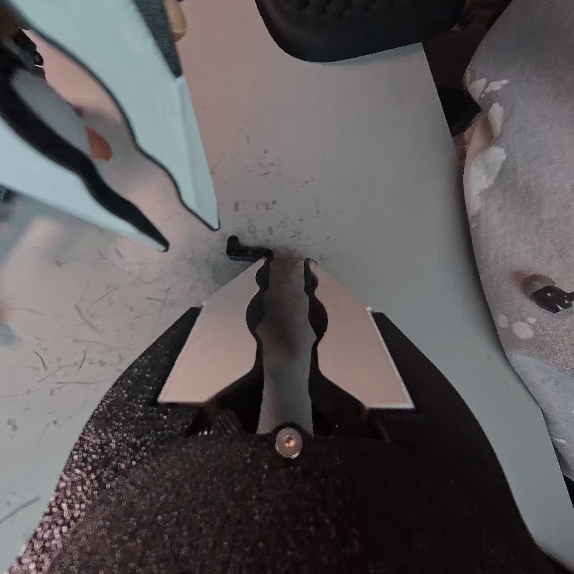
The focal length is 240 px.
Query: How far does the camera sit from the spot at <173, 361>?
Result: 2.9 inches.
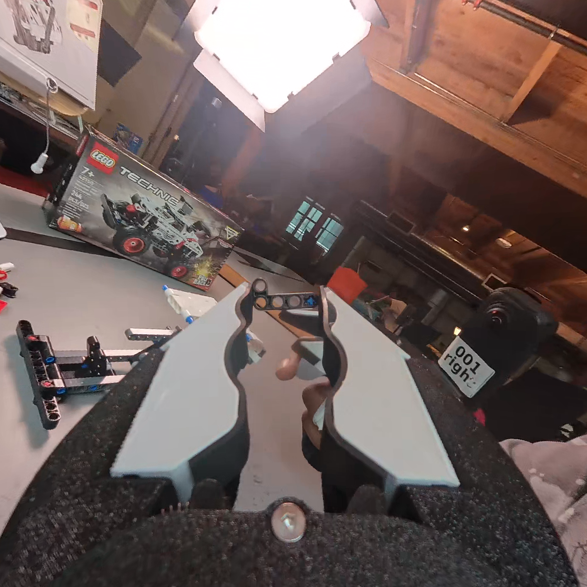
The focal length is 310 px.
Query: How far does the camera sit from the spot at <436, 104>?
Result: 147.8 inches.
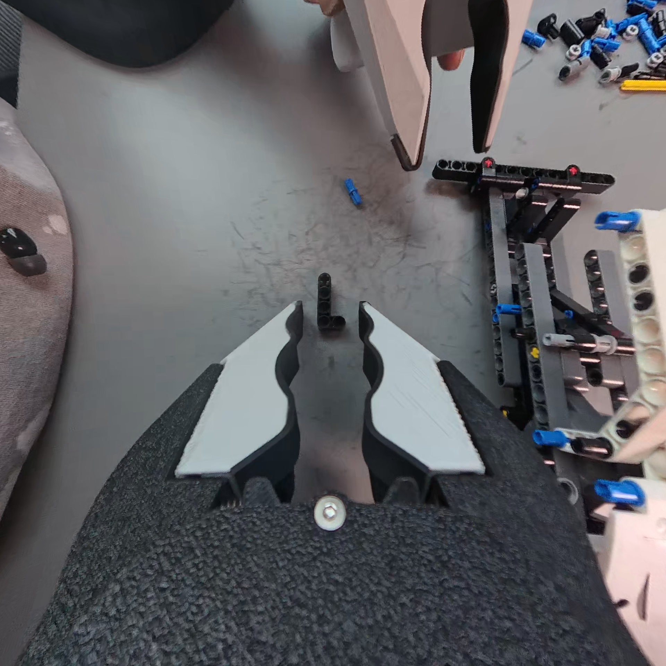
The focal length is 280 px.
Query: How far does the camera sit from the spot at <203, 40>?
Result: 7.3 inches.
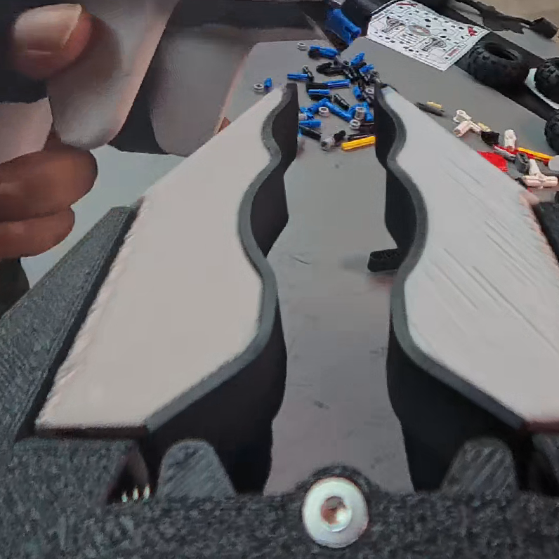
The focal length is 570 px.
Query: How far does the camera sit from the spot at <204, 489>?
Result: 2.5 inches.
